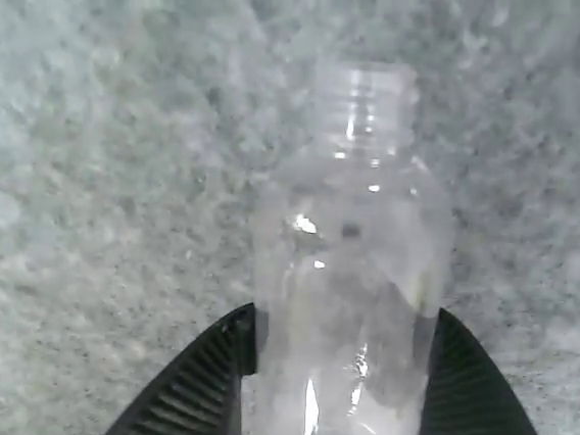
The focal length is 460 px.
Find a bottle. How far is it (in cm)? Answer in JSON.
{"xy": [354, 225], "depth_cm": 11.5}
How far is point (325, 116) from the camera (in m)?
0.106
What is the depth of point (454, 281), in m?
0.124
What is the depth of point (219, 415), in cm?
9.1
